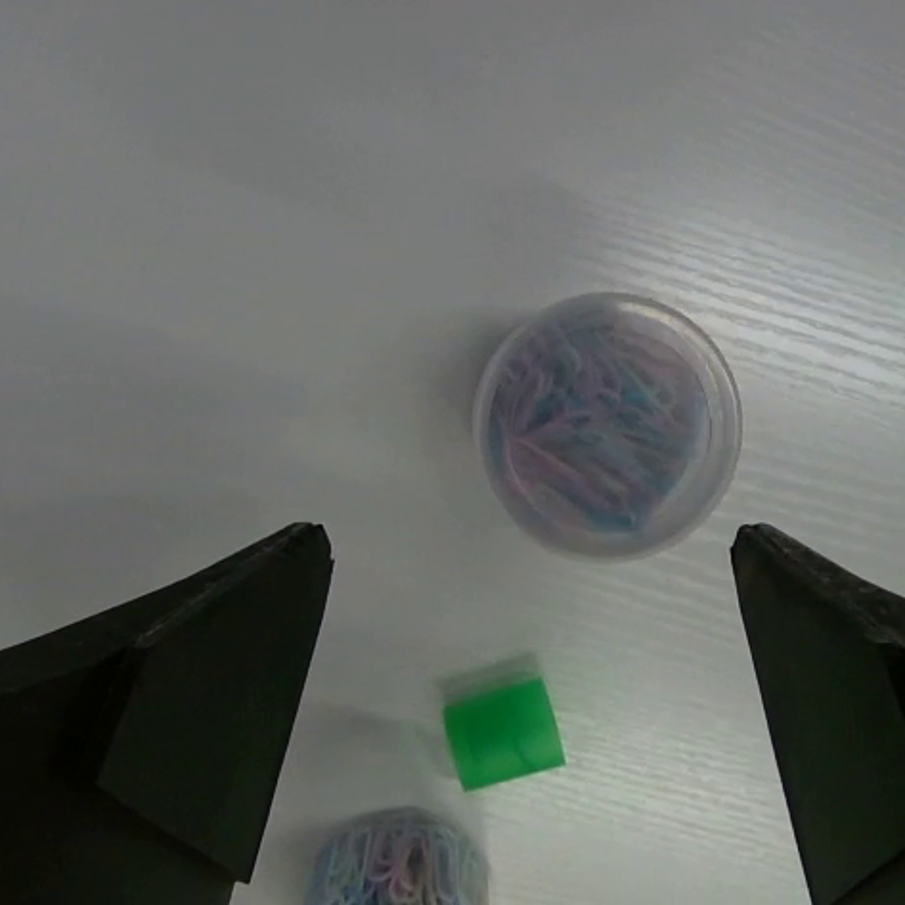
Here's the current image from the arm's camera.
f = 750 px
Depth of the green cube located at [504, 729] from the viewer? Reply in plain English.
The distance from the camera to the green cube located at [504, 729] is 213 mm.

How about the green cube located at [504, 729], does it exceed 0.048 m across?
Nope

